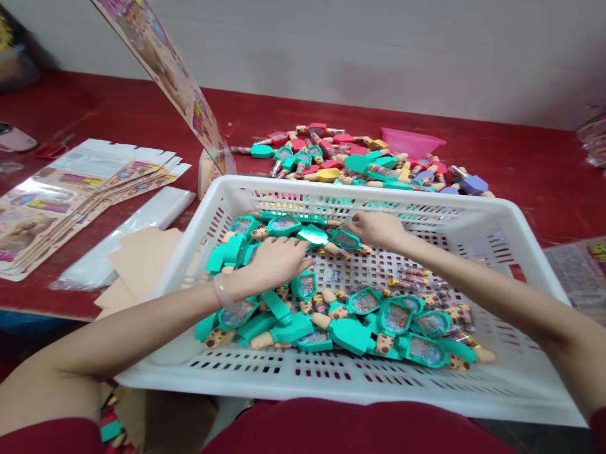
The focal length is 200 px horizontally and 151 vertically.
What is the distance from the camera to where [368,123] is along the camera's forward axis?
0.854 meters

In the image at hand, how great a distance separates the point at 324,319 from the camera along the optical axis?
37.9 cm

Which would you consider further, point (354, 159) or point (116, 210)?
point (116, 210)

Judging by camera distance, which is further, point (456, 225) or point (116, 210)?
point (116, 210)

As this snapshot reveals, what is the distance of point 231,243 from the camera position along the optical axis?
0.405 m

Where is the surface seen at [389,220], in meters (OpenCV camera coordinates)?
(0.150, -0.015, 0.338)

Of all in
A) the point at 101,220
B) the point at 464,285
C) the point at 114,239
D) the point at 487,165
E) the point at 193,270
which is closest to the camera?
the point at 464,285

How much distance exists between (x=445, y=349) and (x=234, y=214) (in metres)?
0.548

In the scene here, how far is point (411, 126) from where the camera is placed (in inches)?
31.69

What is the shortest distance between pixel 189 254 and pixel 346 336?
331 millimetres

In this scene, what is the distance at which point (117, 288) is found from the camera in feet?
1.466

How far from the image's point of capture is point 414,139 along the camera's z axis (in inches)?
24.80

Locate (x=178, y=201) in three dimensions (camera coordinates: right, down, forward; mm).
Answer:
(-346, -93, 568)

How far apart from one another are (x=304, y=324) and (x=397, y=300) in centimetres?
19.3

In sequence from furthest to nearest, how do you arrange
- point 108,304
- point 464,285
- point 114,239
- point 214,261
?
point 114,239
point 108,304
point 214,261
point 464,285

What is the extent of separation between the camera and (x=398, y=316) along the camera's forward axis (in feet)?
1.229

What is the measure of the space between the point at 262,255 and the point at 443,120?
100.8 centimetres

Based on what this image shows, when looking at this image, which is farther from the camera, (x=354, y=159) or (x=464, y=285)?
(x=354, y=159)

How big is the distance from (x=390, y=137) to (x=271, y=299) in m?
0.728

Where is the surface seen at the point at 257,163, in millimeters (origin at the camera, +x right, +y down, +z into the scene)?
(-156, -286, 685)

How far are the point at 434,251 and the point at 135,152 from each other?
0.891 metres

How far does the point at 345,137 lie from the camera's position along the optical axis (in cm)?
72.7

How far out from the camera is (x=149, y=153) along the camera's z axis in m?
0.658
